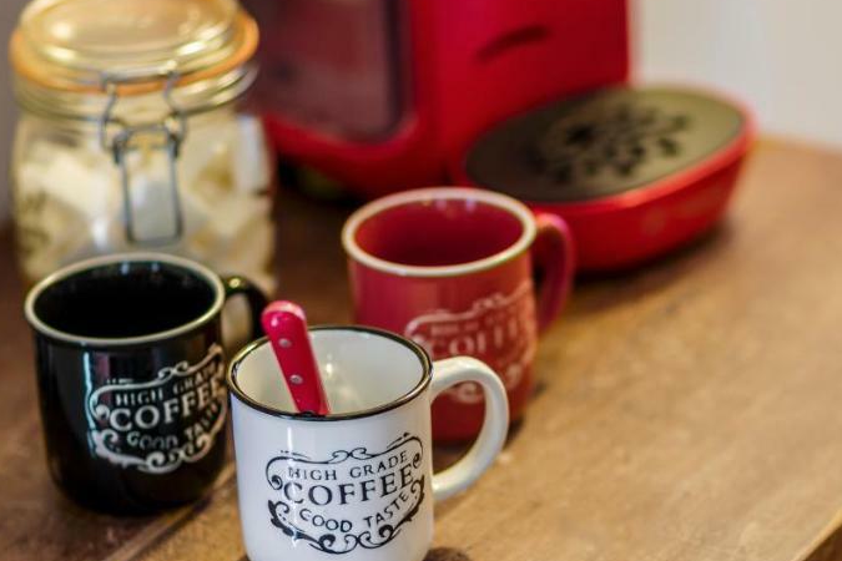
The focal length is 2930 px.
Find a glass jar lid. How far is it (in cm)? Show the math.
Position in the image: (134, 34)
Endpoints: (9, 44), (255, 28)
Span in pixels = √((255 - 9)² + (44 - 28)²) = 247 px
Physical span ≈ 11.0 cm
Depth = focal length · physical span / span in pixels = 2930 · 11.0 / 247 = 130.5 cm
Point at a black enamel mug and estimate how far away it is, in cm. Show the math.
Position in the image: (135, 378)
Endpoints: (129, 511), (137, 253)
Span in pixels = √((137 - 129)² + (511 - 253)²) = 258 px
Physical span ≈ 10.6 cm
Depth = focal length · physical span / span in pixels = 2930 · 10.6 / 258 = 120.4 cm
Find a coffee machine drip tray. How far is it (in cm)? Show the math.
Position in the image: (619, 166)
Endpoints: (459, 168), (740, 166)
Span in pixels = √((740 - 459)² + (168 - 166)²) = 281 px
Physical span ≈ 13.7 cm
Depth = focal length · physical span / span in pixels = 2930 · 13.7 / 281 = 142.9 cm
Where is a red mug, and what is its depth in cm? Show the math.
Position in the image: (460, 283)
Endpoints: (397, 195), (530, 383)
Span in pixels = √((530 - 397)² + (383 - 195)²) = 230 px
Physical span ≈ 10.1 cm
Depth = focal length · physical span / span in pixels = 2930 · 10.1 / 230 = 128.7 cm
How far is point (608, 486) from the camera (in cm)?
123.8
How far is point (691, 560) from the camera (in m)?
1.19
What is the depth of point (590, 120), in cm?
147.6
